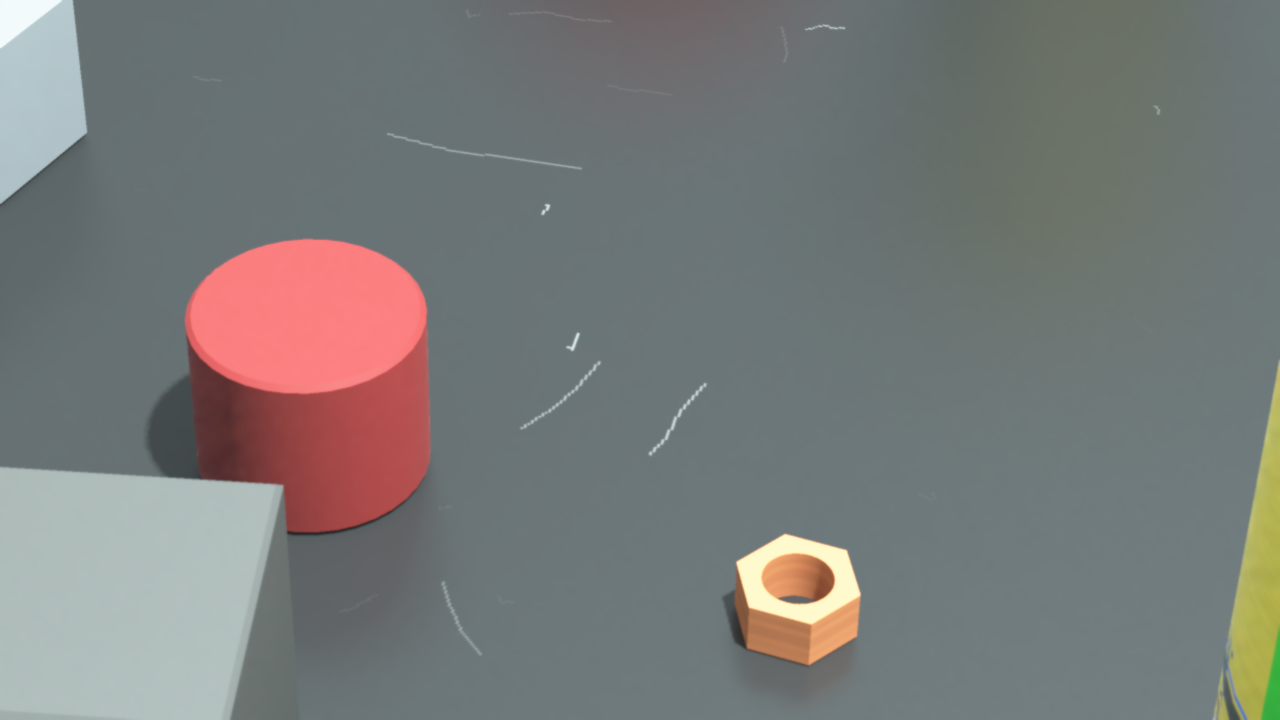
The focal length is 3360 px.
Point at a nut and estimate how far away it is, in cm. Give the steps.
Pixel: (803, 578)
Endpoints: (735, 596), (859, 603)
Apparent size = √((859 - 735)² + (603 - 596)²) = 124 px
Physical size ≈ 1.8 cm
Depth = focal length × physical size / apparent size = 3360 × 1.8 / 124 = 48.8 cm
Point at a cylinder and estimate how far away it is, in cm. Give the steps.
Pixel: (312, 379)
Endpoints: (303, 240), (312, 531)
Apparent size = √((312 - 303)² + (531 - 240)²) = 291 px
Physical size ≈ 4.4 cm
Depth = focal length × physical size / apparent size = 3360 × 4.4 / 291 = 50.8 cm
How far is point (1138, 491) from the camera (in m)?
0.506
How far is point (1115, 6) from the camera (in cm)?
60.5
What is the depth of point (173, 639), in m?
0.395
